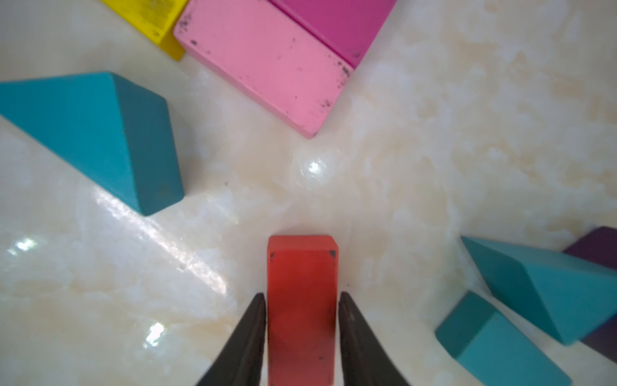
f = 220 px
Does the yellow brick at pixel column 153, row 16 sit on the left-hand side of the gripper in this picture?
Answer:
yes
How far is the teal brick at pixel column 97, row 118 displaced sideways from the gripper fingers? Report lengths in cm.
Answer:
6.0 cm left
Question for the scene: gripper goes 6 cm ahead in its facing direction — is the yellow brick at pixel column 153, row 16 still beyond it?
Answer:
no
Up or down, in the image from the gripper's camera, to point the fingers at the yellow brick at pixel column 153, row 16?
Answer:
up
